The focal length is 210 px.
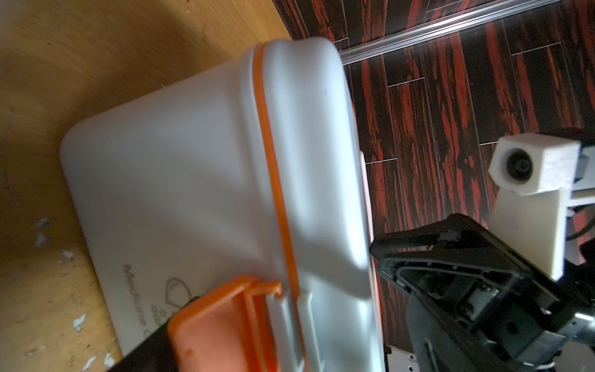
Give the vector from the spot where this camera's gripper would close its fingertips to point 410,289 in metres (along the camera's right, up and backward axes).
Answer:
(0.081, -0.022, -0.065)

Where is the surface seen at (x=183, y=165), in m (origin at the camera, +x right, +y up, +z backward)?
(-0.051, 0.009, -0.087)

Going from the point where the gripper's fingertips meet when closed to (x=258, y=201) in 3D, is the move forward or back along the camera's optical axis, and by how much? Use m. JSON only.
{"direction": "back", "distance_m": 0.017}

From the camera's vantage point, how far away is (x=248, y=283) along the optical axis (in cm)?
7.8

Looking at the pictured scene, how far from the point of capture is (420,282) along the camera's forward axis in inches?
6.06

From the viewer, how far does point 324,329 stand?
0.270 feet

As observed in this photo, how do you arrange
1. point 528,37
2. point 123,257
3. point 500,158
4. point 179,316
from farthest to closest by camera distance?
1. point 528,37
2. point 500,158
3. point 123,257
4. point 179,316

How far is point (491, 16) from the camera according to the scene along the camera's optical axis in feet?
1.956

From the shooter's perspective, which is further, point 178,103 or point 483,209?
point 483,209

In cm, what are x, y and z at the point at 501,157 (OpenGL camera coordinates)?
(13.5, 2.0, -14.3)

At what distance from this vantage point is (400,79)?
0.670 meters

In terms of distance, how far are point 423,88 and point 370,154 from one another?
246mm

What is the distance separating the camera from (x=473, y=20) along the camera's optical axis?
1.992ft

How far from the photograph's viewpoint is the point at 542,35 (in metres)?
0.565

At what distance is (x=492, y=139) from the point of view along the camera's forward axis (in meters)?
0.588

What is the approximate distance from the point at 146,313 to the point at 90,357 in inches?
1.71

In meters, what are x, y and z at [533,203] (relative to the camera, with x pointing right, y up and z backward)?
(0.154, -0.010, -0.140)

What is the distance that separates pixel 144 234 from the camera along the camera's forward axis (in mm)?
102

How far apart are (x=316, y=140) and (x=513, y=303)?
0.517ft

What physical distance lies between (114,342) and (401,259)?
19.4cm

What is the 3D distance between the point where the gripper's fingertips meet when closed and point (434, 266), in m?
0.103

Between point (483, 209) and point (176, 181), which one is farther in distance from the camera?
point (483, 209)

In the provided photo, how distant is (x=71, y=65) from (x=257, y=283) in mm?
165

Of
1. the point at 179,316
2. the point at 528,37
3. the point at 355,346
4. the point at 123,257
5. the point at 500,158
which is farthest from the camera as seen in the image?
the point at 528,37

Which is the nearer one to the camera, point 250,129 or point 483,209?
point 250,129

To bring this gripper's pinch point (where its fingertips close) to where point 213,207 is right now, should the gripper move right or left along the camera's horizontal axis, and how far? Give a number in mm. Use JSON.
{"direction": "left", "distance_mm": 37}
